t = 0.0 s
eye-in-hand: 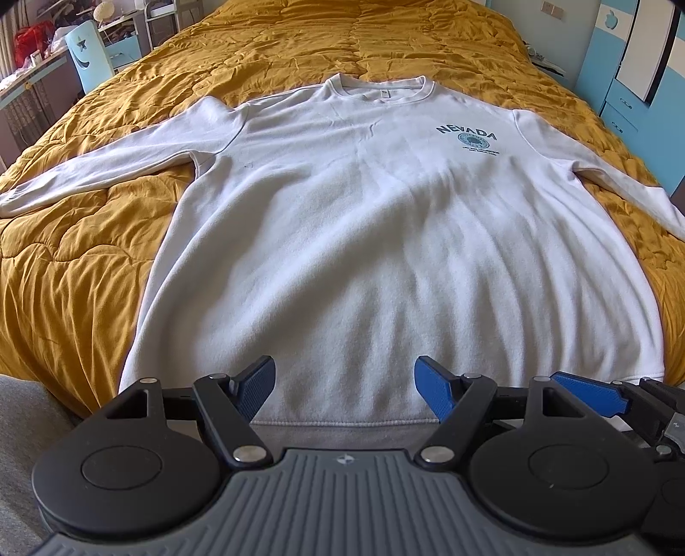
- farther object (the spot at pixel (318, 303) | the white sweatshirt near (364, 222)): the white sweatshirt near (364, 222)
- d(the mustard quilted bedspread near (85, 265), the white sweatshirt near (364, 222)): 9.7 inches
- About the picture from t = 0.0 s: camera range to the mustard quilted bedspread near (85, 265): 8.5 inches
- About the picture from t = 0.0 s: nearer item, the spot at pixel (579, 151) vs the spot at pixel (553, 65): the spot at pixel (579, 151)
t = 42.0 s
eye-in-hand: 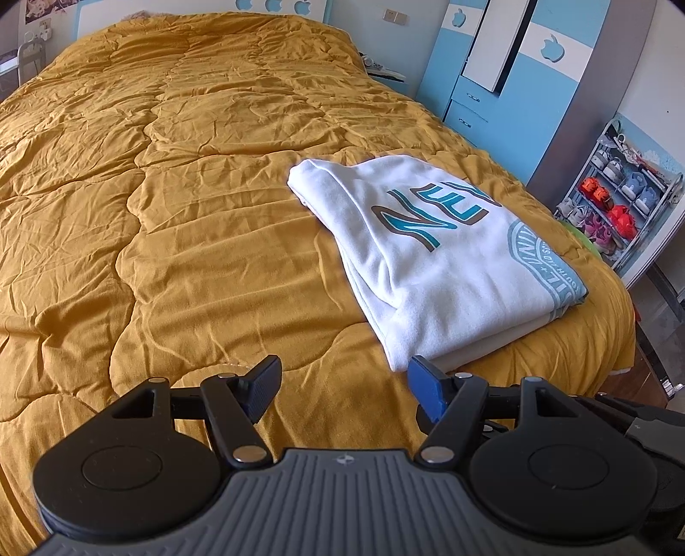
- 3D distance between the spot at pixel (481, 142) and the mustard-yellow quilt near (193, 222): 70.9 inches
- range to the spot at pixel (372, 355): 8.0 inches
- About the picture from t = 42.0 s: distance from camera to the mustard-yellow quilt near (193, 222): 10.7 inches
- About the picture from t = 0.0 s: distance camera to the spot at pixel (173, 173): 12.5 inches
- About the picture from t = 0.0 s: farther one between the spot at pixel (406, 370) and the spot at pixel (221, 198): the spot at pixel (221, 198)
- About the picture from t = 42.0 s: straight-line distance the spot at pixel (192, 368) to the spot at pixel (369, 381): 4.2 inches
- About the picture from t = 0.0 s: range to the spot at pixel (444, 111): 17.5 inches
